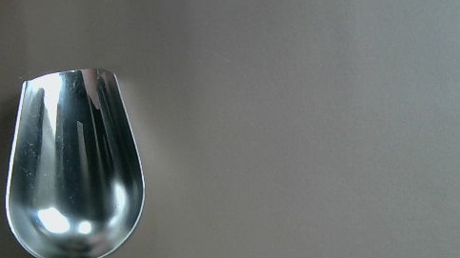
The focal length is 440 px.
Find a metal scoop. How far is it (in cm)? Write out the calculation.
Location: (74, 186)
Endpoints: (11, 227), (123, 242)
Apparent span = sqrt((123 - 11)^2 + (242 - 227)^2) = 113 px
Physical span ≈ 7.7 cm
Depth = focal length * physical span / apparent span = 440 * 7.7 / 113 = 30.0 cm
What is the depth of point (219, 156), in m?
0.336
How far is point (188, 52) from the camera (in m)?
0.335
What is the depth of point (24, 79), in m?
0.340
